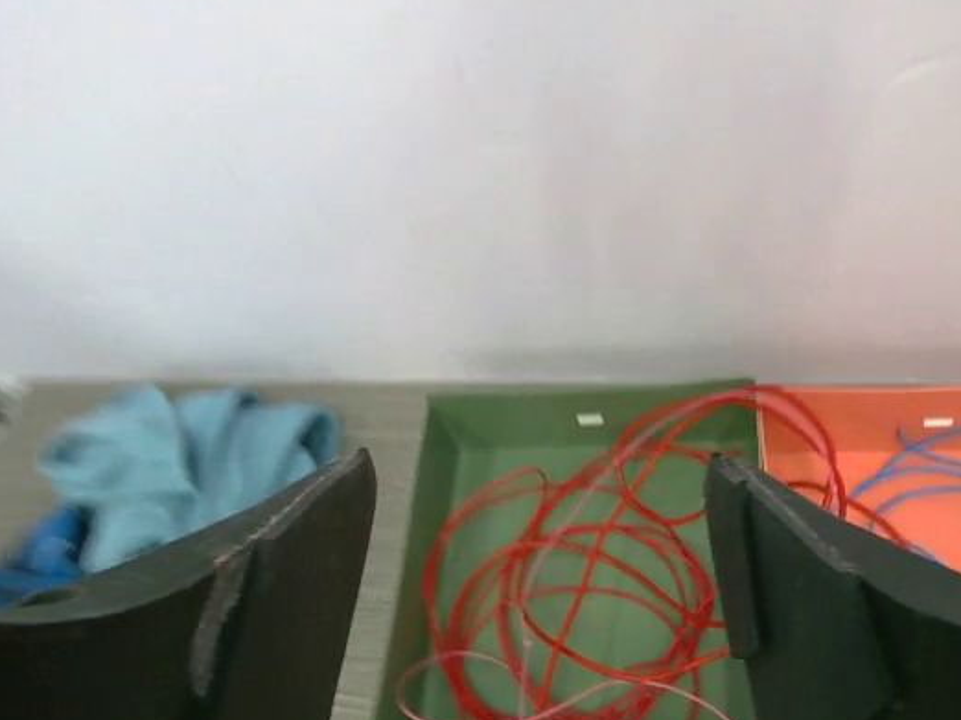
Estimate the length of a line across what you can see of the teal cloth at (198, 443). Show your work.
Actual span ≈ 14.5 cm
Endpoints: (63, 502), (293, 403)
Apparent span = √((293 - 63)² + (502 - 403)²) = 250 px
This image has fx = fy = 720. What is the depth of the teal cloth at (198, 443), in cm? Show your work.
Distance = focal length × actual span / apparent span = 720 × 14.5 / 250 = 41.8 cm
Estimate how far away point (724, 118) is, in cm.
29.2
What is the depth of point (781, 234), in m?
0.342
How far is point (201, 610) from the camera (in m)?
0.079
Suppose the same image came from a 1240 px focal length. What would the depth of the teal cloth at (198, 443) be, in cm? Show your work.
Distance = focal length × actual span / apparent span = 1240 × 14.5 / 250 = 71.9 cm
